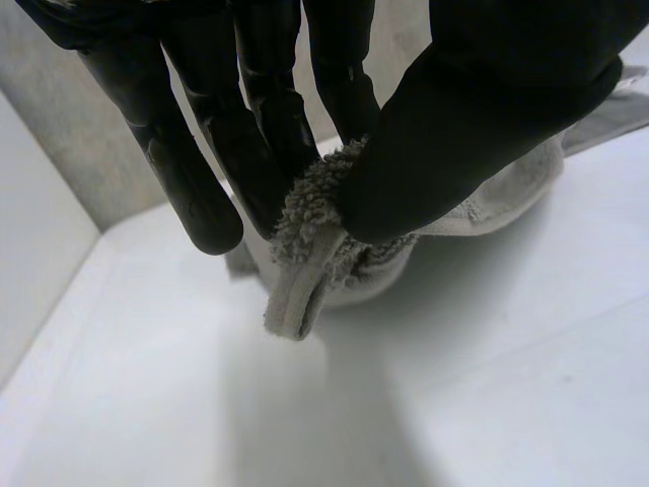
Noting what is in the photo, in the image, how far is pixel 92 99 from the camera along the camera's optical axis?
59.2 centimetres

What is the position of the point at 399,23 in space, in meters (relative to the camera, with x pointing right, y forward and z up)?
(0.118, 0.635, 0.359)

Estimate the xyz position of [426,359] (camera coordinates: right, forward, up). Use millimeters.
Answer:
(58, 230, -65)

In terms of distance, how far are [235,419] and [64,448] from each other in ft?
0.426

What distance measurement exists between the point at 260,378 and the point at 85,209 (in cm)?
54.8

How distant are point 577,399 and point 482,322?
6.7 cm

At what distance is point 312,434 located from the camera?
0.699ft

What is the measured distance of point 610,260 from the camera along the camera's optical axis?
0.813 ft

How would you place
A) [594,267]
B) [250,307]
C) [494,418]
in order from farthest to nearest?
1. [250,307]
2. [594,267]
3. [494,418]

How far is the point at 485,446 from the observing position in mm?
178

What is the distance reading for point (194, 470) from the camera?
21.9 cm

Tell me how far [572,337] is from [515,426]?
0.209 ft

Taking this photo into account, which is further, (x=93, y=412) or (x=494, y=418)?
(x=93, y=412)

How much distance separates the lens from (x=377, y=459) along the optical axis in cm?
19.1

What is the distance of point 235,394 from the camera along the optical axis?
0.256m

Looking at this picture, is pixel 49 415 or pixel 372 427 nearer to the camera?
pixel 372 427

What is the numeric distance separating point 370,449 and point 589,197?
0.840 ft

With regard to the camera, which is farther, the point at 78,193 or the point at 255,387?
the point at 78,193

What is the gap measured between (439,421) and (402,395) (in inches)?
1.00

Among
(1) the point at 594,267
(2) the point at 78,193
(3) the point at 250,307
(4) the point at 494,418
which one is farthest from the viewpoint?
(2) the point at 78,193

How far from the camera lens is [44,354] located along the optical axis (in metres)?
0.390

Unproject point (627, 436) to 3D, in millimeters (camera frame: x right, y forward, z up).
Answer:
(125, 163, -79)

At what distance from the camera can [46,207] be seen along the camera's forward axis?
54.8 centimetres
